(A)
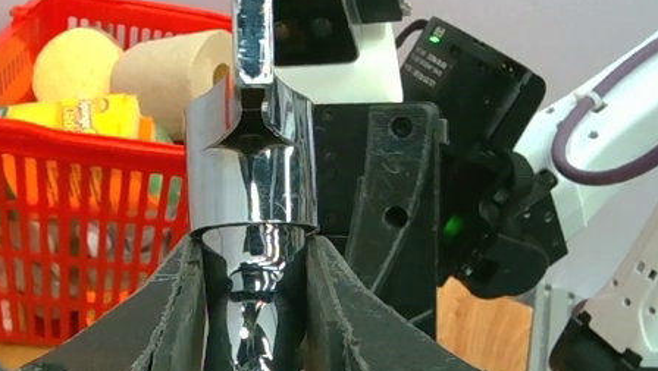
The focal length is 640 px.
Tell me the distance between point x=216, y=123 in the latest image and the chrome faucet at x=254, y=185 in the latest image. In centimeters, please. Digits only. 1.5
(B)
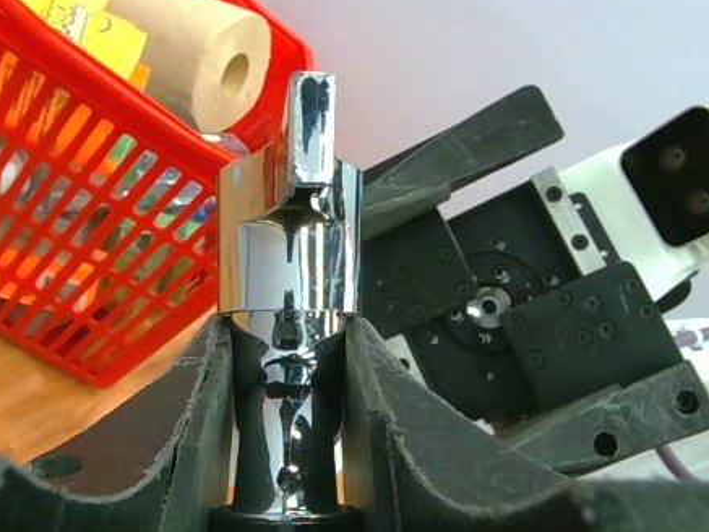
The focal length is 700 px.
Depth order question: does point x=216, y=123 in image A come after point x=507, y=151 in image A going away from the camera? No
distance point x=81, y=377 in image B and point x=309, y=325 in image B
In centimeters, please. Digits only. 45.3
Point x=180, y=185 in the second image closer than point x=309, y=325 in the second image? No
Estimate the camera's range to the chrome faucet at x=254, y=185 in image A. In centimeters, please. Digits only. 12.5
